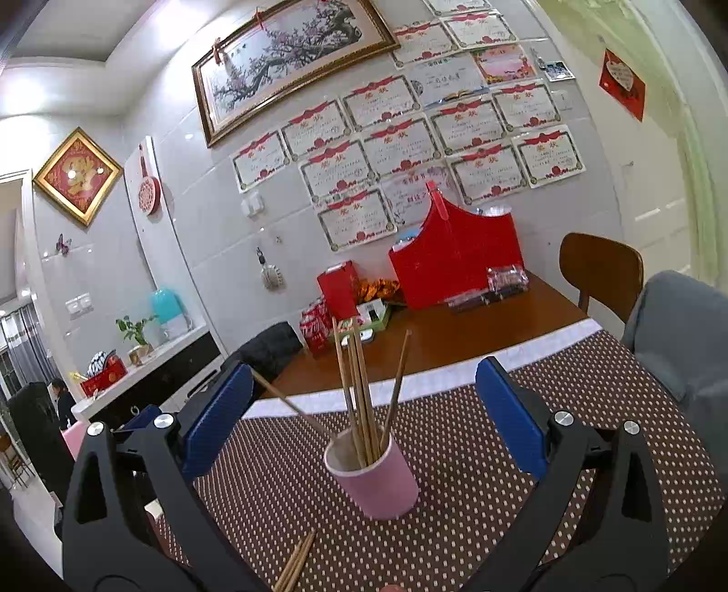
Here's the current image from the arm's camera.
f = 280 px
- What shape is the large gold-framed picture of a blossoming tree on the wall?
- A long rectangle
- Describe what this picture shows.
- A gripper with blue pads reaches over a table with a dotted cloth, where a pink cup holds several wooden sticks, in a room with certificates and framed pictures on the wall.
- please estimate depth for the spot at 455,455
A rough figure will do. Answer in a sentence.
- I'd say 12in.
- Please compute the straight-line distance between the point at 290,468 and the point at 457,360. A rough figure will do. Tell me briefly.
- Roughly 15in in a straight line.
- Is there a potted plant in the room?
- Yes, there is a small green potted plant on the left.
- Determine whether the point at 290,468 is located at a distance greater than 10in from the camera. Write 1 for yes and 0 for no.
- 1
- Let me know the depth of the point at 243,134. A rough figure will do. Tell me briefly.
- Somewhere near 42in.
